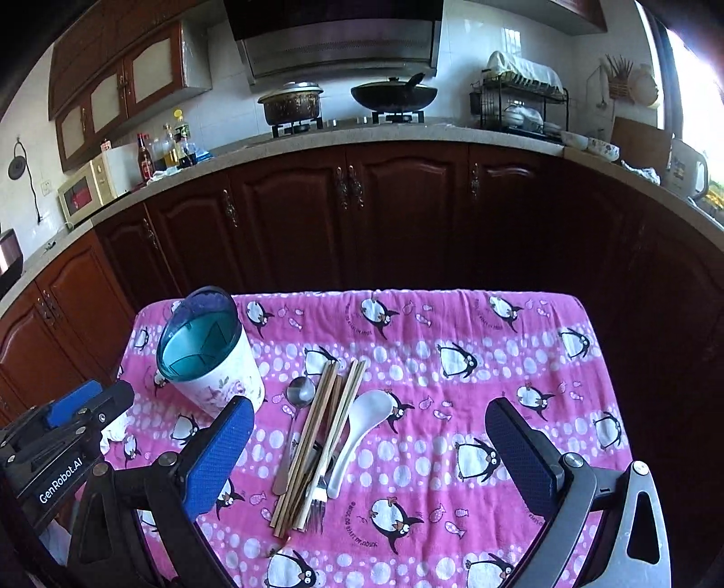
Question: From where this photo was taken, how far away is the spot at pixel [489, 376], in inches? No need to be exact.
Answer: The spot at pixel [489, 376] sits about 14 inches away.

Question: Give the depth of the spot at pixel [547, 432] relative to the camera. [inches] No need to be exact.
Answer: Looks like 10 inches.

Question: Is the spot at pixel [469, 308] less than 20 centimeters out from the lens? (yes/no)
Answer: No

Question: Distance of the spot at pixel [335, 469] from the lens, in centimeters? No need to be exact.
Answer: Depth: 27 centimeters.

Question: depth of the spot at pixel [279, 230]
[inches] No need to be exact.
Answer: The spot at pixel [279, 230] sits about 36 inches away.

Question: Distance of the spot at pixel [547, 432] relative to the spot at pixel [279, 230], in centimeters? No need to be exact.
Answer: Roughly 94 centimeters.

